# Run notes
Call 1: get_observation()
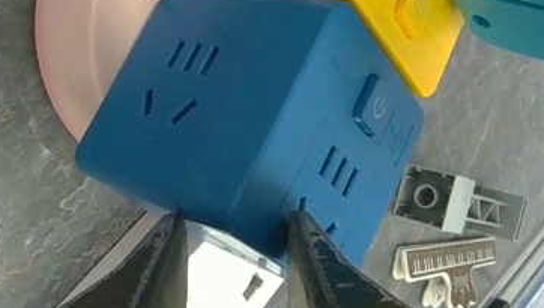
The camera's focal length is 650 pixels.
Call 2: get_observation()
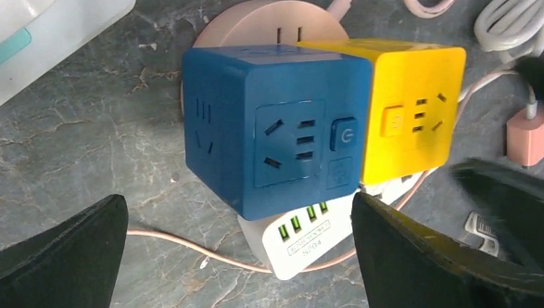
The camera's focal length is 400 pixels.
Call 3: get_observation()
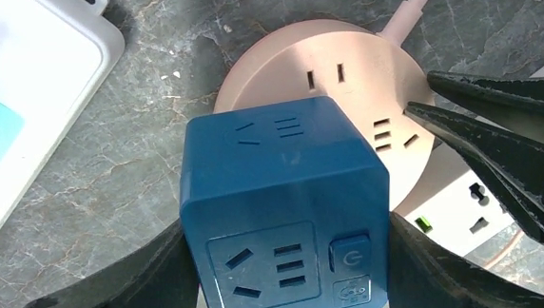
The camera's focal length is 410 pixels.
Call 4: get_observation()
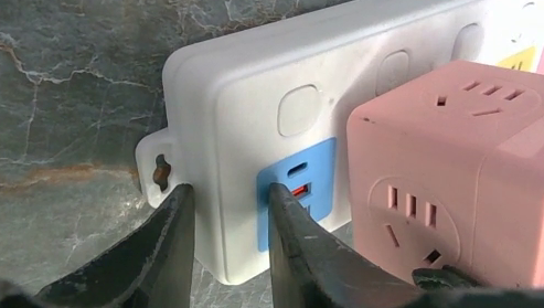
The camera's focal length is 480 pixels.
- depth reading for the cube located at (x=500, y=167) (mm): 113
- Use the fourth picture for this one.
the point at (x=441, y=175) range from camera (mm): 125
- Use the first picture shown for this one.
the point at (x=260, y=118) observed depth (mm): 144
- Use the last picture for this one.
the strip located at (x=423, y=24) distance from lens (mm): 162
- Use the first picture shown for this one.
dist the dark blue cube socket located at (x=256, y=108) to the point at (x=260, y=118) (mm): 3
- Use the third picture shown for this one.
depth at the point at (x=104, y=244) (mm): 233
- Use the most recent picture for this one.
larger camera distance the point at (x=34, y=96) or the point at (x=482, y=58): point at (x=482, y=58)
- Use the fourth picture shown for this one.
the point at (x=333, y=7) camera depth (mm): 166
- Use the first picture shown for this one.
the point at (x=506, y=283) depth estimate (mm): 569
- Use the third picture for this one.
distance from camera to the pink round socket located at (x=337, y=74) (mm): 167
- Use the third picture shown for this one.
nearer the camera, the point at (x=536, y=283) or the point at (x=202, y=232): point at (x=202, y=232)
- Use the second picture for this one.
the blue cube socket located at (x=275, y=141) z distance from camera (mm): 146
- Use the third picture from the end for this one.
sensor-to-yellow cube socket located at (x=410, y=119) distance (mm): 182
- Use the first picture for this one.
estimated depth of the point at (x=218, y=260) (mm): 221
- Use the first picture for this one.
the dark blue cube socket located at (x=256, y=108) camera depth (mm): 145
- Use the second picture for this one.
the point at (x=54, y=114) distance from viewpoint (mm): 181
